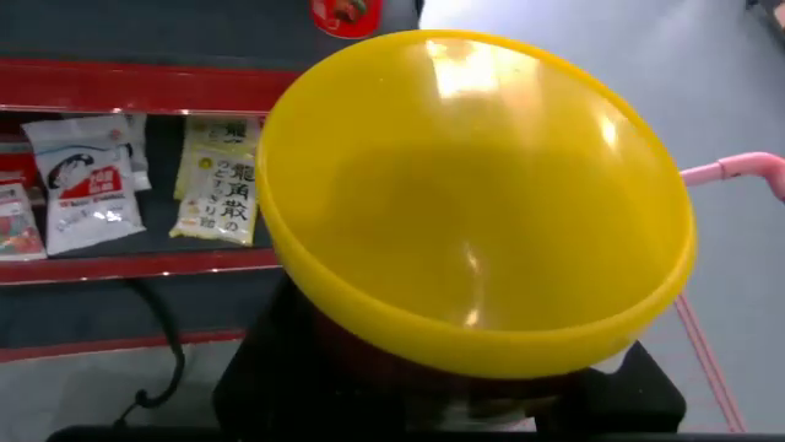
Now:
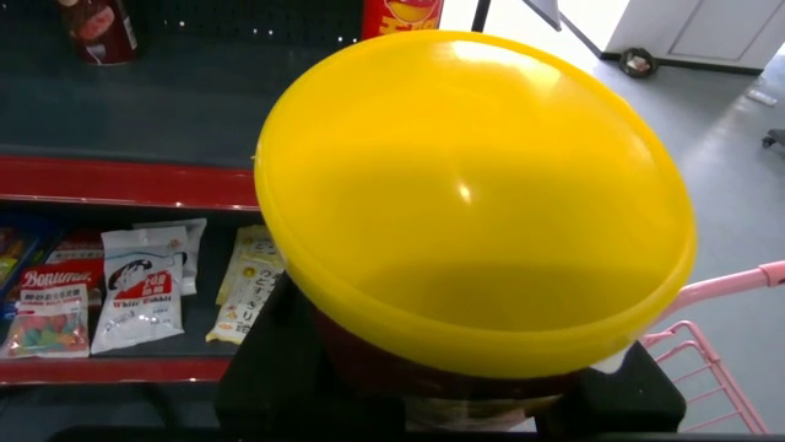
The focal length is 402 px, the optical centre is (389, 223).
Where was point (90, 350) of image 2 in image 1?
[46, 251]
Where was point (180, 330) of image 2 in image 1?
[142, 228]
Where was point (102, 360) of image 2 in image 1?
[63, 260]
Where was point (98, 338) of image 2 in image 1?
[52, 239]
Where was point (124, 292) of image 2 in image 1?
[69, 191]
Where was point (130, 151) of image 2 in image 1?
[26, 42]
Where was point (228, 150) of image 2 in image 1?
[158, 40]
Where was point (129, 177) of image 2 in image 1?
[35, 78]
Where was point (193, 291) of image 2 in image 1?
[147, 186]
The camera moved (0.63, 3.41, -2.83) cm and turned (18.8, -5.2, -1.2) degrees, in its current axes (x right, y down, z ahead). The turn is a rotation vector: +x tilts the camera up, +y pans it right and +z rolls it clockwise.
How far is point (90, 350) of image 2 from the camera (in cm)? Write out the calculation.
In image 1: (46, 251)
Lens distortion: small
Corrected for the turn = (46, 251) rotated by (-18.8, 5.2, 1.2) degrees = (81, 377)
Disparity in y = 377 - 350 = 27 px
Pixels from centre = 377 - 223 = 154 px
Depth = (focal length · move down - pixels from centre · move ahead) / disparity = (402 · 3.41 - 154 · (-2.83)) / 27 = (1370.82 - (-435.82)) / 27 = 1806.64 / 27 = 66.9 cm
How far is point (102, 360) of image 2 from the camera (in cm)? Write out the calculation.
In image 1: (63, 260)
Lens distortion: small
Corrected for the turn = (63, 260) rotated by (-18.8, 5.2, 1.2) degrees = (94, 388)
Disparity in y = 388 - 360 = 28 px
Pixels from centre = 388 - 223 = 165 px
Depth = (focal length · move down - pixels from centre · move ahead) / disparity = (402 · 3.41 - 165 · (-2.83)) / 28 = (1370.82 - (-466.95)) / 28 = 1837.77 / 28 = 65.6 cm
